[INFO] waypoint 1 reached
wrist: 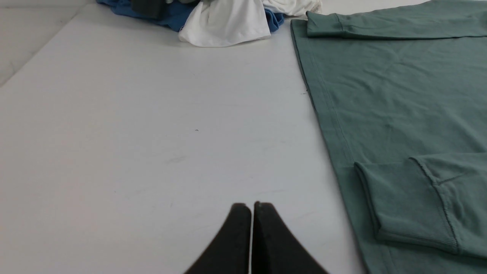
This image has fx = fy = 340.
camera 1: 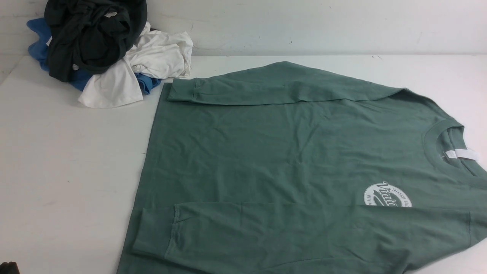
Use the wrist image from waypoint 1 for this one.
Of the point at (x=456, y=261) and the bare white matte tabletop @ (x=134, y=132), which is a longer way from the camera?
the bare white matte tabletop @ (x=134, y=132)

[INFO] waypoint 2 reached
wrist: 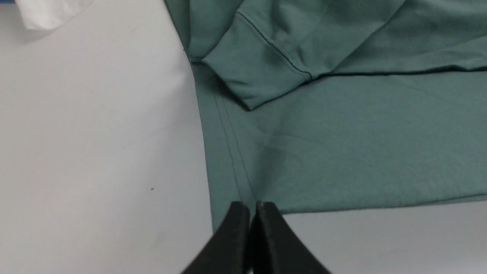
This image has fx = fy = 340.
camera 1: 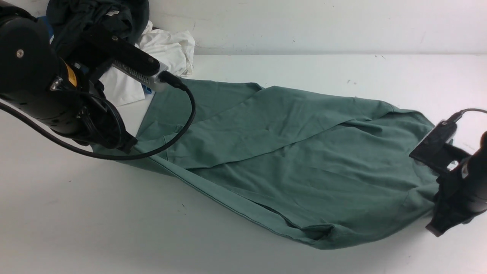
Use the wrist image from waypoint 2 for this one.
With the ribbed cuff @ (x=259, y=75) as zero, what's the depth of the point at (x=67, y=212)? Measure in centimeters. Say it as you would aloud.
five centimetres

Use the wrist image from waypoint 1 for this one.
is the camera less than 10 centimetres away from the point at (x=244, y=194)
no

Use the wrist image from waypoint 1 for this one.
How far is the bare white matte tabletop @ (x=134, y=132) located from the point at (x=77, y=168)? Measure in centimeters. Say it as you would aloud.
seven centimetres

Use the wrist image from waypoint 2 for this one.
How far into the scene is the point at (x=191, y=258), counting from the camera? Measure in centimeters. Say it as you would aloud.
thirty-three centimetres

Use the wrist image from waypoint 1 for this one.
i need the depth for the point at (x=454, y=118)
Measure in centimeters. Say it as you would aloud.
thirty-eight centimetres

